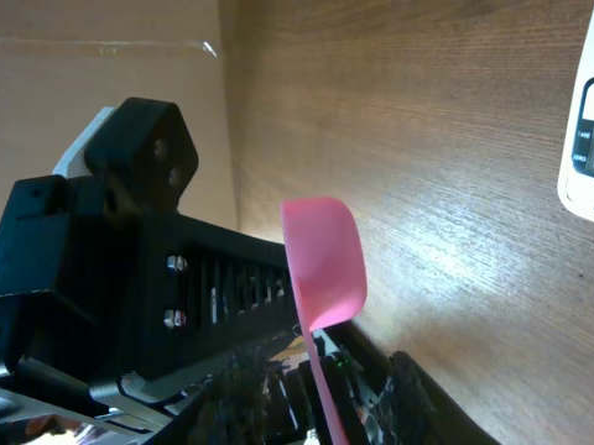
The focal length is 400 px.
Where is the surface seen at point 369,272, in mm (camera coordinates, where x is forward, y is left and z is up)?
(405, -74, -51)

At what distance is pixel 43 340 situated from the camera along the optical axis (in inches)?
4.40

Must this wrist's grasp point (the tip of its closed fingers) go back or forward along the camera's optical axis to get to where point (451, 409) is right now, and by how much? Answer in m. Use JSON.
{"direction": "back", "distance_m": 0.031}

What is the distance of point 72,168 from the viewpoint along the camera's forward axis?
0.548ft

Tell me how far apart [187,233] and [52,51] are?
73.4 cm

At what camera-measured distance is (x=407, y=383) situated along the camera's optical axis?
0.250ft

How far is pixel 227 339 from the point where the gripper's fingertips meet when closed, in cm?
4.8

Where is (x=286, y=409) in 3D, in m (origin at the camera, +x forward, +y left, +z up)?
(0.369, 0.009, -0.172)

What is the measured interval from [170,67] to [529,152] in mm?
724

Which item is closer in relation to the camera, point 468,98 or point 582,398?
point 582,398

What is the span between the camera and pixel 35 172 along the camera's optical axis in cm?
76.0

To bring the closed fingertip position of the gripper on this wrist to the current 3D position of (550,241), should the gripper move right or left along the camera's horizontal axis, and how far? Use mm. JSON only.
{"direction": "right", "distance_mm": 131}

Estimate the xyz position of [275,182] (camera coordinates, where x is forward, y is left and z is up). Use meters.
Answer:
(0.634, 0.032, 0.063)

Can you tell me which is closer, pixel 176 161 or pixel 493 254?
pixel 176 161

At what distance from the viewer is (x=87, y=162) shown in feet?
0.56

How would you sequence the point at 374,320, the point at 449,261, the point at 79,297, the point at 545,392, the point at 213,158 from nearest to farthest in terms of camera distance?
the point at 79,297 < the point at 545,392 < the point at 449,261 < the point at 374,320 < the point at 213,158

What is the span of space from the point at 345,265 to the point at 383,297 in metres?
0.28

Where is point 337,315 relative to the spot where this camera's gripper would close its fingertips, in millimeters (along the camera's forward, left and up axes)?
(28, -5, 6)

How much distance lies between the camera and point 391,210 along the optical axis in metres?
0.35

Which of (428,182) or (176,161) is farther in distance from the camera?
(428,182)

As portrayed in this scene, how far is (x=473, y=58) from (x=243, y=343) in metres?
0.21

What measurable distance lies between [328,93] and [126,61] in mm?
502

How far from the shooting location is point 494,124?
9.07 inches

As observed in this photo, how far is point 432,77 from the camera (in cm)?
27.3

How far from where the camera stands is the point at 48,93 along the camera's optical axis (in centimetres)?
72.7

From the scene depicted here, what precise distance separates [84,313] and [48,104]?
0.75m

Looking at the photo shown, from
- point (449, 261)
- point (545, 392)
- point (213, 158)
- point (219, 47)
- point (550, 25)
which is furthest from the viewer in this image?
point (213, 158)
